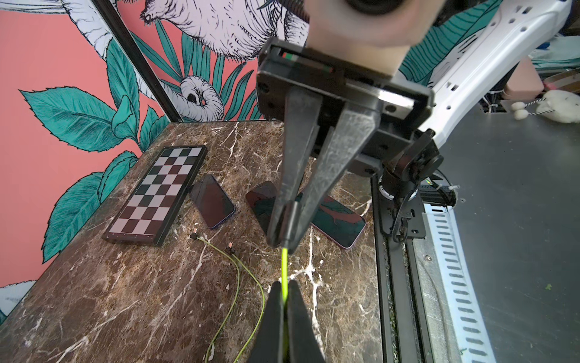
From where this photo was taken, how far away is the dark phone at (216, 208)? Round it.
48 centimetres or so.
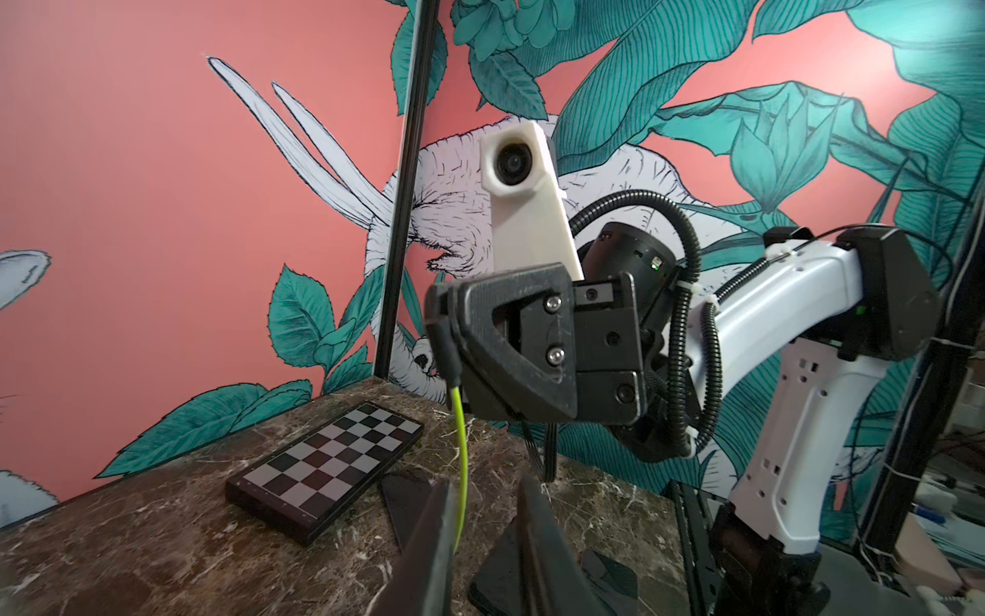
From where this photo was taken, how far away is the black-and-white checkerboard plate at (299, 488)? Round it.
46 centimetres or so.
